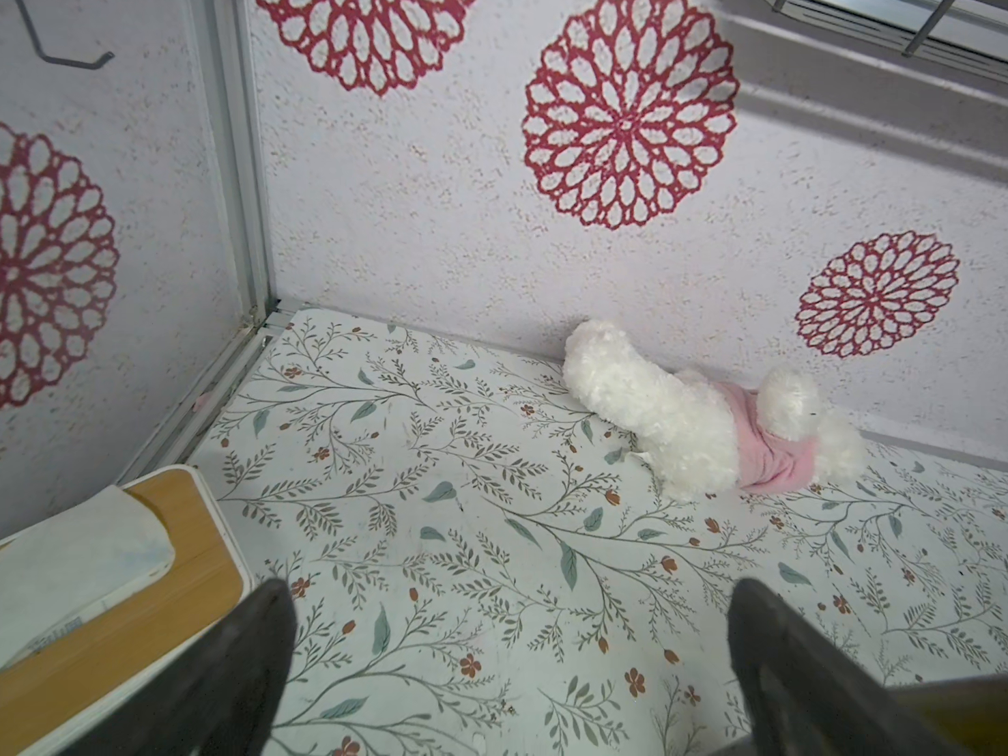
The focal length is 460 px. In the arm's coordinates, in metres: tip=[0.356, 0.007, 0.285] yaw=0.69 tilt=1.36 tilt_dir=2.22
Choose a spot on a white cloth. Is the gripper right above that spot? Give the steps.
White cloth: at (35, 589)
Going straight down, the gripper lands: below the image
Error right in the image ≈ -0.221 m
Error up in the image ≈ 0.068 m
Image right, in the arm's axes = (cos(yaw), sin(yaw)) = (cos(0.69), sin(0.69)) = (0.771, 0.637)
Image up, in the arm's axes = (-sin(yaw), cos(yaw)) = (-0.637, 0.771)
Move = error right · image right + error up · image up = -0.221 · (0.771, 0.637) + 0.068 · (-0.637, 0.771) = (-0.214, -0.088) m
New position = tip + move = (0.356, 0.007) + (-0.214, -0.088) = (0.142, -0.081) m
Length of the move = √((-0.214)² + (-0.088)²) = 0.231 m
Lined up (within 0.02 m)? 0.231 ≥ 0.02, so no
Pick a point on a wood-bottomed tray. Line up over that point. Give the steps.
Wood-bottomed tray: at (206, 567)
Going straight down, the gripper lands: below the image
Error right in the image ≈ -0.146 m
Error up in the image ≈ 0.090 m
Image right, in the arm's axes = (cos(yaw), sin(yaw)) = (cos(0.69), sin(0.69)) = (0.771, 0.637)
Image up, in the arm's axes = (-sin(yaw), cos(yaw)) = (-0.637, 0.771)
Move = error right · image right + error up · image up = -0.146 · (0.771, 0.637) + 0.090 · (-0.637, 0.771) = (-0.170, -0.024) m
New position = tip + move = (0.356, 0.007) + (-0.170, -0.024) = (0.186, -0.017) m
Length of the move = √((-0.170)² + (-0.024)²) = 0.172 m
Already lined up (within 0.02 m)? 0.172 ≥ 0.02, so no
